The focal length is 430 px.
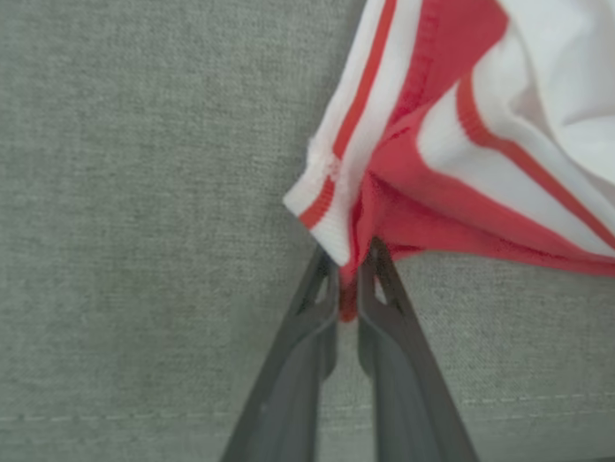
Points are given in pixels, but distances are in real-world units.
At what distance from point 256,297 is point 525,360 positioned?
0.082 metres

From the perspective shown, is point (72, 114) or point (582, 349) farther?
point (582, 349)

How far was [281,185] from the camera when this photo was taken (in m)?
0.109

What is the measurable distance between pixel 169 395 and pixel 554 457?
0.119m

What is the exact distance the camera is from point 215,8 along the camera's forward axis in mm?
107

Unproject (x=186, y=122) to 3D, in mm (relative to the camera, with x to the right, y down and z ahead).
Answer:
(-29, -26, 106)

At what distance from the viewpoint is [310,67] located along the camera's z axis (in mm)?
110

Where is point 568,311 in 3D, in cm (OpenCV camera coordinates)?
(7.9, 2.4, 12.5)

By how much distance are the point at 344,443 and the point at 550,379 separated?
0.066m

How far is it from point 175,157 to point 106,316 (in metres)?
0.041

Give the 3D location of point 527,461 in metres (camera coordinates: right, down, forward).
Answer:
(0.069, 0.073, 0.133)

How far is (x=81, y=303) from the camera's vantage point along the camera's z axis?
105mm

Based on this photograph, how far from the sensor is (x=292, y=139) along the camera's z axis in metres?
0.109

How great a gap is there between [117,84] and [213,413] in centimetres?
8.4

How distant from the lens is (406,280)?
11.5 centimetres

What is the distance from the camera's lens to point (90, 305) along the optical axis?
10.5 cm

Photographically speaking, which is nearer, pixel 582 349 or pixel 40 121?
pixel 40 121

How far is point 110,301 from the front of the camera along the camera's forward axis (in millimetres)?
106

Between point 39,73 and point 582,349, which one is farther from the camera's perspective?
point 582,349

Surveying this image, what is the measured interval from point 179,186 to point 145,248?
0.017 m

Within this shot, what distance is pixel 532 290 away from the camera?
12.2cm
